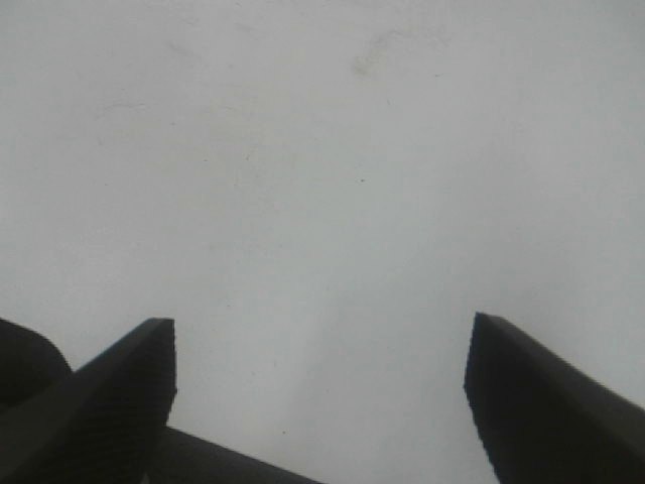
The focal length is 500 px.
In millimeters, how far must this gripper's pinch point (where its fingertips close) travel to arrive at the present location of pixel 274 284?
240

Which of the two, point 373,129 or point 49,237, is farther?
point 373,129

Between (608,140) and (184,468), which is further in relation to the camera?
(608,140)

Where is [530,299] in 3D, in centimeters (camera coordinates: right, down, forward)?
(16.1, 6.0, 39.2)

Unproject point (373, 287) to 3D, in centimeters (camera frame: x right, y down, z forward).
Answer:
(3.7, 4.8, 37.0)

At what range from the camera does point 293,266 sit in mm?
363

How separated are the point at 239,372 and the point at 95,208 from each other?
0.150 meters

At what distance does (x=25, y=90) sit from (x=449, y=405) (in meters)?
0.374

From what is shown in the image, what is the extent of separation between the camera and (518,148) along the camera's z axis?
424 mm

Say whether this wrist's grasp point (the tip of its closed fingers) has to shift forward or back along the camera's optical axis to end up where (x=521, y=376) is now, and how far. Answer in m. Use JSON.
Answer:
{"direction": "back", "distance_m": 0.026}

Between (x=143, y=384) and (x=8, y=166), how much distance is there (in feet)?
1.021

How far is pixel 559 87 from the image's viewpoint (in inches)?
17.60

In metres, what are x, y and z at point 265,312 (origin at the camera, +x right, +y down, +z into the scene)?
(-0.040, 0.063, 0.352)

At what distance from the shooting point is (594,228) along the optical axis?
41.9cm

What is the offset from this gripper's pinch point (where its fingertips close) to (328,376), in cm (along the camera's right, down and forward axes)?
(0.4, 7.5, 22.7)

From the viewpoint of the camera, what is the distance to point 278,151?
0.383 meters

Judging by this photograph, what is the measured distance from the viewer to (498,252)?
0.397 metres

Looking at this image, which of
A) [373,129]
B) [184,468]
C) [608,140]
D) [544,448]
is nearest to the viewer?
[544,448]

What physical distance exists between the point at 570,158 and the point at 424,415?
0.248 meters

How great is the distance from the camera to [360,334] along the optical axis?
359 millimetres

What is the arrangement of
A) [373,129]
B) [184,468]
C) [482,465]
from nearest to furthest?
1. [184,468]
2. [482,465]
3. [373,129]

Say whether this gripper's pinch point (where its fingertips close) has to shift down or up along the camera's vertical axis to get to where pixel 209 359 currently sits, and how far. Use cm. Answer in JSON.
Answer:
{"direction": "down", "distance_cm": 6.0}

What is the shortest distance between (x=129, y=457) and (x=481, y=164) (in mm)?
371

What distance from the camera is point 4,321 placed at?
32.3cm

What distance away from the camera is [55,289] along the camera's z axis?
0.332m

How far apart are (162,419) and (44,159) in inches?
11.77

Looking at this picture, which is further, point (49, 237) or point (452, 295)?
point (452, 295)
